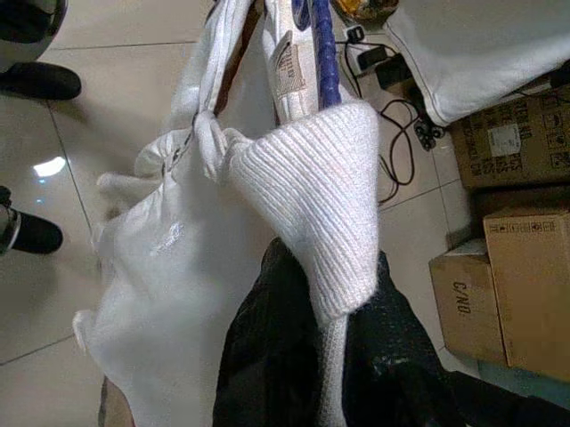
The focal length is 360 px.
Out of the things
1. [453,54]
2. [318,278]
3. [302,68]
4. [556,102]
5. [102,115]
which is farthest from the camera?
[556,102]

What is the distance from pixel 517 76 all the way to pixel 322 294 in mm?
594

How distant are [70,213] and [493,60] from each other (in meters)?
0.802

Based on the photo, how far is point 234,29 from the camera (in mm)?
171

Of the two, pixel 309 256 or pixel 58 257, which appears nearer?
pixel 309 256

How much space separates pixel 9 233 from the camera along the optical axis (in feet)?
1.593

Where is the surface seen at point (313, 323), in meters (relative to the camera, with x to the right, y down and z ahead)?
(0.005, 0.019, 0.060)

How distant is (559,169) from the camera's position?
3.408ft

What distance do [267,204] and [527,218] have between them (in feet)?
3.555

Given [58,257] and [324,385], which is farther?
[58,257]

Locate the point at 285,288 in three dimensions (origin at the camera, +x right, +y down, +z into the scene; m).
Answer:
(0.000, 0.014, 0.063)

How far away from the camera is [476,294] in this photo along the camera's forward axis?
107.2 cm

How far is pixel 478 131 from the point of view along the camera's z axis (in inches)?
47.05

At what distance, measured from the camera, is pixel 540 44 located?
0.480 metres

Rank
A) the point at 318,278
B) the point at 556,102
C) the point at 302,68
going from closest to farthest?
the point at 318,278 → the point at 302,68 → the point at 556,102

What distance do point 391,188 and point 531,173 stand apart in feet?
1.406

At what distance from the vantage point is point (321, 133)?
0.063 m

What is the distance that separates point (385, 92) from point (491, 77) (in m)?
0.637

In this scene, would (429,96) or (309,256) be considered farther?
(429,96)

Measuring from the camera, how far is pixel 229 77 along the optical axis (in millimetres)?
190

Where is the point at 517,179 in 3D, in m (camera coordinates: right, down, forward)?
(0.741, -0.098, 1.132)

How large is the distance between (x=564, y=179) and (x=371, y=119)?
127.3 cm

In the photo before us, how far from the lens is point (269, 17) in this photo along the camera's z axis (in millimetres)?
124
